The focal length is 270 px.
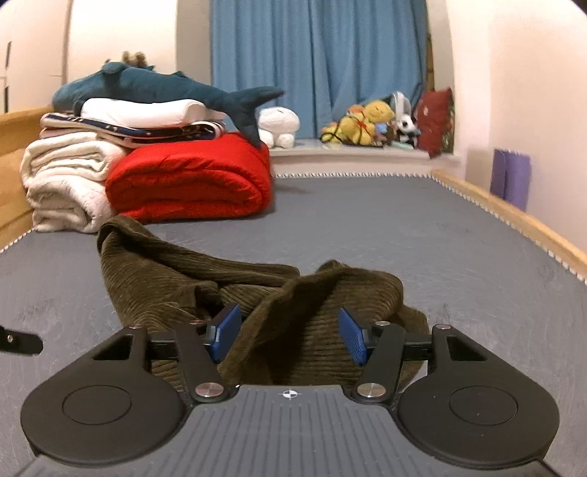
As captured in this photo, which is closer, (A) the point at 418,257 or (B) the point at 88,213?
(A) the point at 418,257

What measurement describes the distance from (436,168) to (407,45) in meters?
1.147

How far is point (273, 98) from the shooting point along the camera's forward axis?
2.760ft

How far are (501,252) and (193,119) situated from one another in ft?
3.466

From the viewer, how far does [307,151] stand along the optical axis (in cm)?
130.4

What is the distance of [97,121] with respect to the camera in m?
0.793

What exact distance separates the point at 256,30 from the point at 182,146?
1478 mm

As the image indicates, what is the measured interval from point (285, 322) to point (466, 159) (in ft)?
4.959

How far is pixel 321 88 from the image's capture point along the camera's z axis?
68.60 inches

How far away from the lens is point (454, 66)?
1.059 meters

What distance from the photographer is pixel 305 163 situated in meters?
1.330

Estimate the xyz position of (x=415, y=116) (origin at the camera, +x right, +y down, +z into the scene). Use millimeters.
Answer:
(751, -767, 1384)

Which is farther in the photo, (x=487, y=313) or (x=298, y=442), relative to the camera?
(x=487, y=313)

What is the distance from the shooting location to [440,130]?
1189 millimetres

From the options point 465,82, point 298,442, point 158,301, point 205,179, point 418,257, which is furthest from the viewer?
point 465,82

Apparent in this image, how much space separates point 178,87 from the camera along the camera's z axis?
0.881 metres

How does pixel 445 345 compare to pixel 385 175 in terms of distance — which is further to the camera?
pixel 385 175

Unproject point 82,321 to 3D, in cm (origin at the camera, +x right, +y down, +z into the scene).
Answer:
(-41.1, 15.2, 40.8)

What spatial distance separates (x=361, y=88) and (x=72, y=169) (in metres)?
1.906

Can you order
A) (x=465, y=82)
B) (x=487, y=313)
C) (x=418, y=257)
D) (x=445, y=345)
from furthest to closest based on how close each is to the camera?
(x=465, y=82)
(x=418, y=257)
(x=487, y=313)
(x=445, y=345)

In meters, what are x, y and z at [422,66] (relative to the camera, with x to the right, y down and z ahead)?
(1.019, -1.373, 1.606)

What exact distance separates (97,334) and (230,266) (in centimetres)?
28.7

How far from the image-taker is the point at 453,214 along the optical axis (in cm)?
81.4
